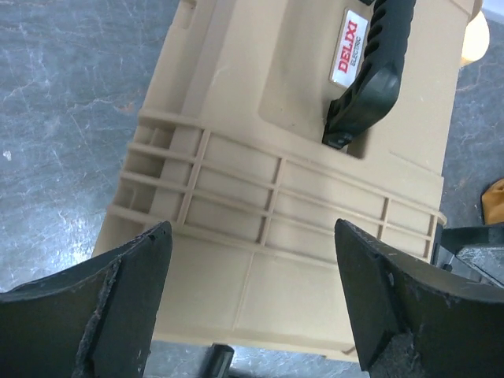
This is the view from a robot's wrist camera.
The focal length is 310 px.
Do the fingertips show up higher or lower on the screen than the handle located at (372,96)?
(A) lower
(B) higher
(A)
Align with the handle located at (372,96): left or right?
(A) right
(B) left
(A)
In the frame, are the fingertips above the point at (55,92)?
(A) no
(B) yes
(A)
